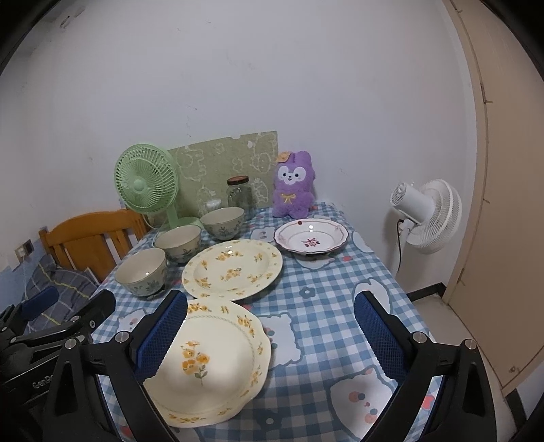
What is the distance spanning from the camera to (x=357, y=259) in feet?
1.381

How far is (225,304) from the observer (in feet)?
1.016

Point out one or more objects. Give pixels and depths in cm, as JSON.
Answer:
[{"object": "white floor fan", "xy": [424, 211], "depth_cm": 57.7}, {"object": "purple plush rabbit", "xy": [293, 188], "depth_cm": 63.0}, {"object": "red flower", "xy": [311, 244], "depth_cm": 49.7}, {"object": "green desk fan", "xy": [147, 179], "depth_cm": 47.9}]

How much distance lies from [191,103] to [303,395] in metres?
0.817

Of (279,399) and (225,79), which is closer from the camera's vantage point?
(279,399)

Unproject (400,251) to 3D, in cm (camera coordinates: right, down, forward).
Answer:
(49.6, 6.7, 68.7)

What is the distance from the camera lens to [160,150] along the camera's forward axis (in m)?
0.469

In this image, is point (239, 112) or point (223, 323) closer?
point (223, 323)

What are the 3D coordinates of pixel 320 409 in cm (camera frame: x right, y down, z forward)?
(5.7, 20.0, 17.1)

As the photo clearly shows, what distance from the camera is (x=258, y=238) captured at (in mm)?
565

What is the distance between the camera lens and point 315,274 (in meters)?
0.398

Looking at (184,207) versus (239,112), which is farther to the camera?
(184,207)

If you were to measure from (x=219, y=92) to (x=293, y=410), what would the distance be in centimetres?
81.7

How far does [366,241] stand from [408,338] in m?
0.870

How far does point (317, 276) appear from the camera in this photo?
1.291ft

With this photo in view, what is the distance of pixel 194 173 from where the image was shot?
2.309 ft

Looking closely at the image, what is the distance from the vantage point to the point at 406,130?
642 millimetres

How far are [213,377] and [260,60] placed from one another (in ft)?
2.750
